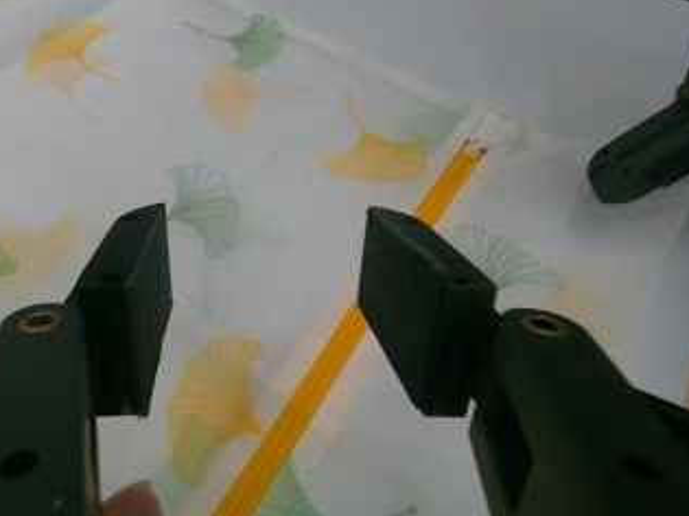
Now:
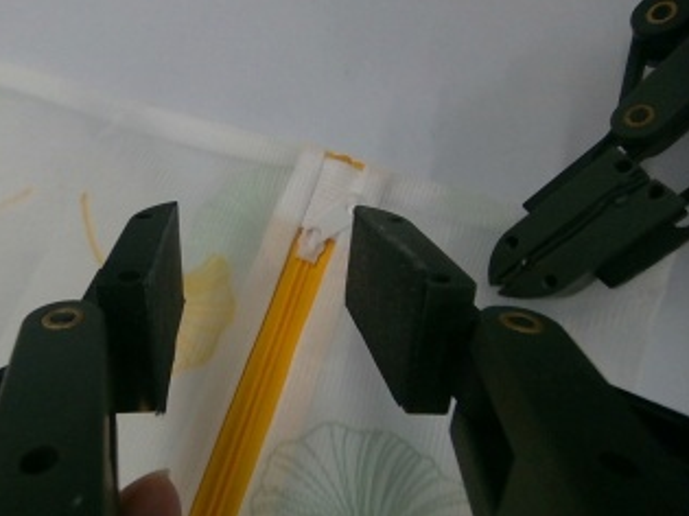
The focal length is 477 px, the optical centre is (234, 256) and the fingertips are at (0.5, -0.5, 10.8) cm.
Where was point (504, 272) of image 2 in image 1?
[597, 167]
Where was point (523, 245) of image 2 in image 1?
[612, 153]
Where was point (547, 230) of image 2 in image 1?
[630, 144]
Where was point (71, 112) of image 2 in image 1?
[339, 60]
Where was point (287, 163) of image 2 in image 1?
[464, 109]
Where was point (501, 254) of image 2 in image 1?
[597, 158]
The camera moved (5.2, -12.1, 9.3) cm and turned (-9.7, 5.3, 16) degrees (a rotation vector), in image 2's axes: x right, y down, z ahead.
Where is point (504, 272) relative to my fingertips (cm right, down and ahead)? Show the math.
In image 1: (597, 167)
Lens distortion: small
Corrected for the turn = (597, 167) rotated by (9.7, -5.3, -16) degrees = (503, -4)
Disparity in y = -4 − 272 = -276 px
Pixels from centre = -4 − 256 = -260 px
Depth = (focal length × move down − pixels from centre × move ahead) ÷ disparity = (477 × (-12.1) − (-260) × 9.3) ÷ (-276) = (-5771.7 − (-2418)) ÷ (-276) = -3353.7 ÷ (-276) = 12.2 cm
Right of the camera = (x − centre x) × depth ÷ focal length = (504 − 234) × 12.2 ÷ 477 = 6.9 cm
Down from the camera = (y − centre y) × depth ÷ focal length = (272 − 256) × 12.2 ÷ 477 = 0.4 cm
From the fingertips = (right, down, depth) − fingertips = (6.9, 0.4, 12.2) − (0.5, -0.5, 10.8) = (6.4, 0.9, 1.4) cm
Would closing now pinch that exact spot? no
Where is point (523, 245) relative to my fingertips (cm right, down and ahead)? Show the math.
In image 1: (612, 153)
Lens distortion: small
Corrected for the turn = (612, 153) rotated by (9.7, -5.3, -16) degrees = (515, -22)
Disparity in y = -22 − 245 = -267 px
Pixels from centre = -22 − 256 = -278 px
Depth = (focal length × move down − pixels from centre × move ahead) ÷ disparity = (477 × (-12.1) − (-278) × 9.3) ÷ (-267) = (-5771.7 − (-2585.4)) ÷ (-267) = -3186.3 ÷ (-267) = 11.9 cm
Right of the camera = (x − centre x) × depth ÷ focal length = (523 − 234) × 11.9 ÷ 477 = 7.2 cm
Down from the camera = (y − centre y) × depth ÷ focal length = (245 − 256) × 11.9 ÷ 477 = -0.3 cm
From the fingertips = (right, down, depth) − fingertips = (7.2, -0.3, 11.9) − (0.5, -0.5, 10.8) = (6.7, 0.2, 1.1) cm
Would closing now pinch that exact spot? no
